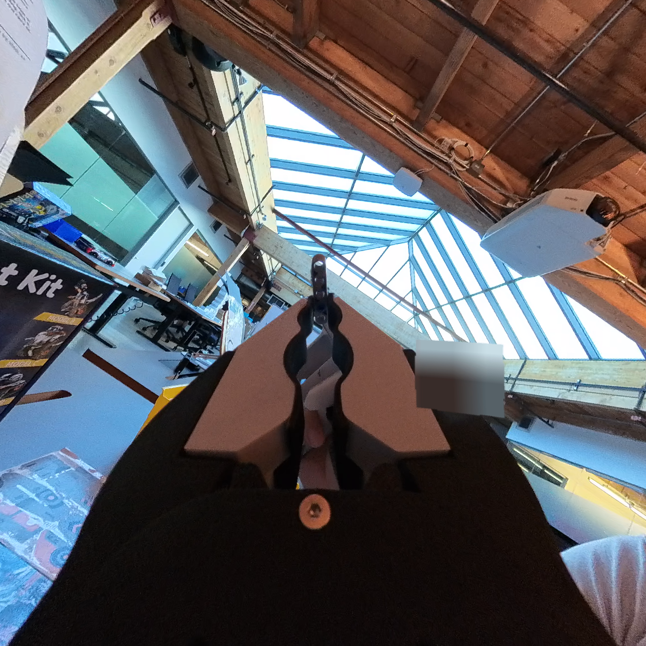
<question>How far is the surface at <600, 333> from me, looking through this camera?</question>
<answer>The distance from the camera to the surface at <600, 333> is 162.7 inches.</answer>
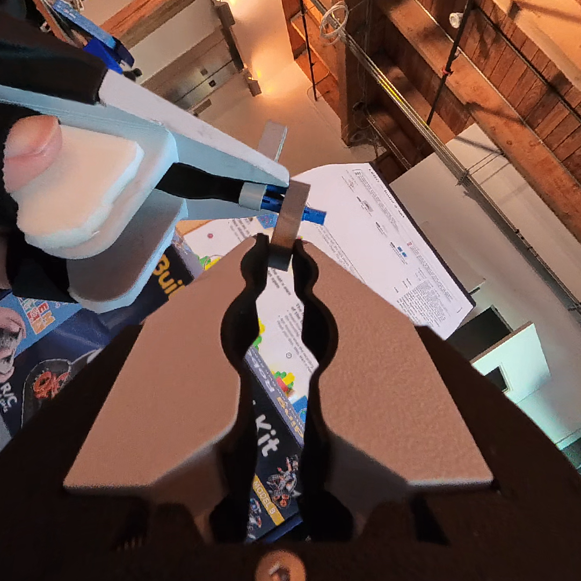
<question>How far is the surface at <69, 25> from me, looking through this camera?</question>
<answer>The distance from the camera to the surface at <69, 25> is 89.6 inches.</answer>
